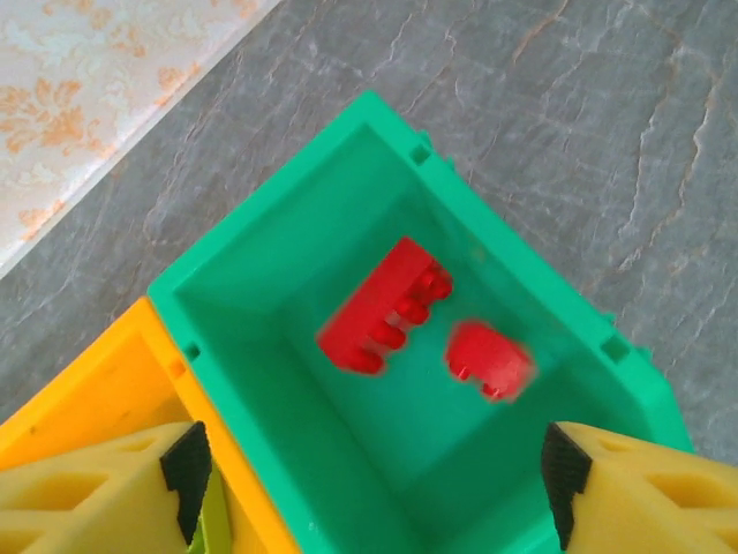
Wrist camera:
**Question:** How much further from the lens than the green bin at 277,277 is the point at 97,122, in millimetres? Use a full sentence.
**Answer:** Along the optical axis, the point at 97,122 is offset behind the green bin at 277,277 by 84 mm.

**Question:** Give me the range from the camera to the point at 435,352. Report lengths in millimetres. Use a full sentence.
**Answer:** The point at 435,352 appears at a camera distance of 221 mm.

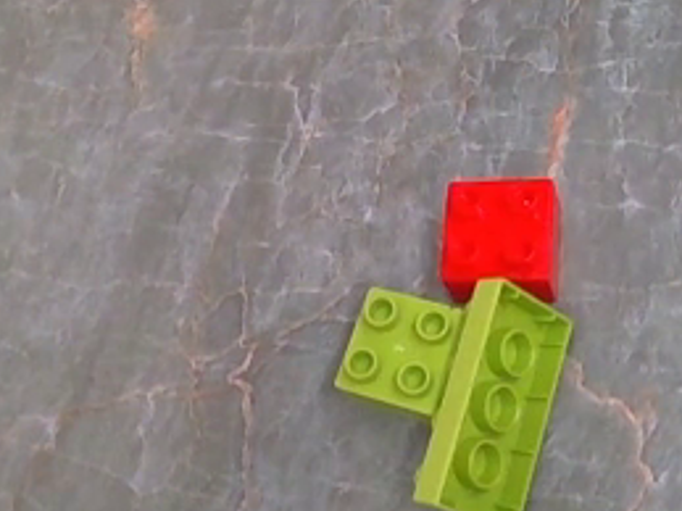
**Question:** Give me the range from the camera to the small red lego at 501,235. Report lengths in millimetres. Use a full sentence.
**Answer:** The small red lego at 501,235 appears at a camera distance of 296 mm.

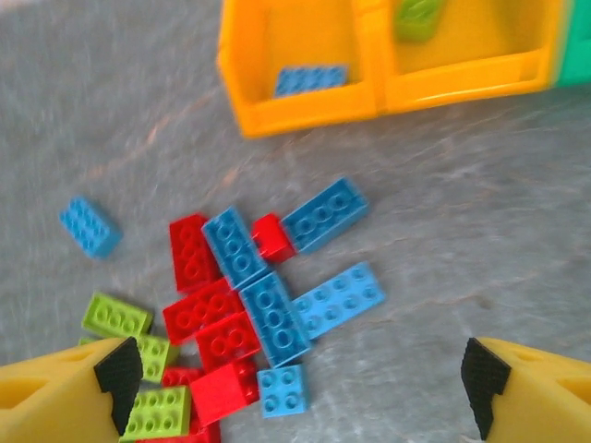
**Question:** Give me the range from the camera to the legos at 247,303. Report lengths in millimetres. Use a full sentence.
**Answer:** The legos at 247,303 appears at a camera distance of 280 mm.

